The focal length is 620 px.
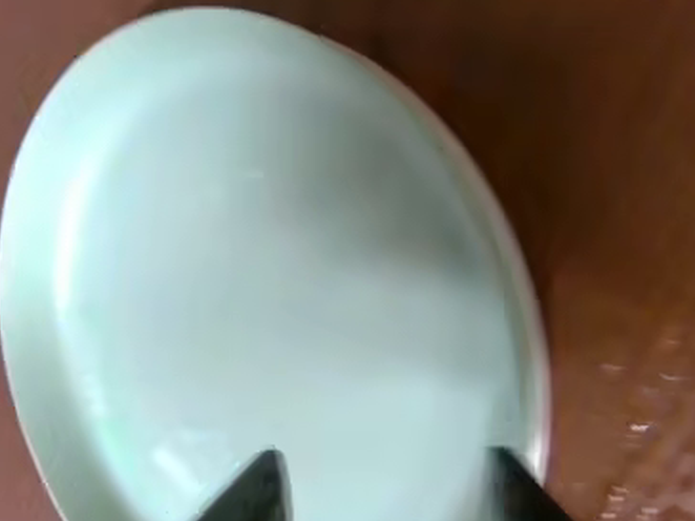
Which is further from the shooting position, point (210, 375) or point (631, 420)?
point (210, 375)

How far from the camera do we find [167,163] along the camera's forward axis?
193 millimetres

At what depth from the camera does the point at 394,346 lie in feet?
0.54

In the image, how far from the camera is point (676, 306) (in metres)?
0.13

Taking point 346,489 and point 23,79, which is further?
point 23,79

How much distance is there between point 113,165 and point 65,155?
1.5 cm

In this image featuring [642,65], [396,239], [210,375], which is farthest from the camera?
[210,375]

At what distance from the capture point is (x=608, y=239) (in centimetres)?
13.6

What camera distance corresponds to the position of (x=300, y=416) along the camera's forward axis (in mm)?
185

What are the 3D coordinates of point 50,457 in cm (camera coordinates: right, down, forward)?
(-10.3, 6.9, 21.8)

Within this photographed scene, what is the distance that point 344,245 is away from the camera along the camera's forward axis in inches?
6.69

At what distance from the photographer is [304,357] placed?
18.2 cm

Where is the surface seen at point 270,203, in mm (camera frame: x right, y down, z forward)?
(-22, -16, 180)

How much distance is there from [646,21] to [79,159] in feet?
0.55

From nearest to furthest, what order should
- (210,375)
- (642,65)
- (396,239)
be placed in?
(642,65), (396,239), (210,375)

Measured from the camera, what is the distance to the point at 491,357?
149 millimetres

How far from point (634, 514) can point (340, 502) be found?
8.1 cm

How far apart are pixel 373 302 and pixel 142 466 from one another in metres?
0.11

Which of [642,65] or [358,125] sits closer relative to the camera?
[642,65]

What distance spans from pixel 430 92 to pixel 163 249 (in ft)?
0.33

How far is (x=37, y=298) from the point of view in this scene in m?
0.22

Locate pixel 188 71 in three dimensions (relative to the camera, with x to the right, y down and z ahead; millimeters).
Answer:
(-45, -53, 178)

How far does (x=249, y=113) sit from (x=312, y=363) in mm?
73
